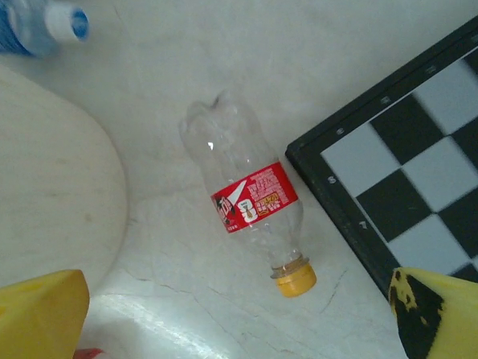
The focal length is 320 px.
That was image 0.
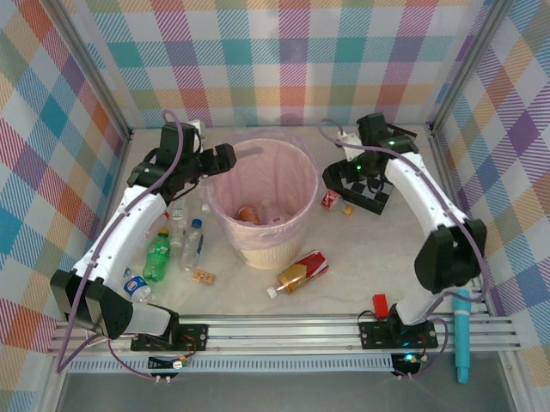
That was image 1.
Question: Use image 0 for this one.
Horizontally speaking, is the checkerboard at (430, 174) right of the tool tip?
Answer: yes

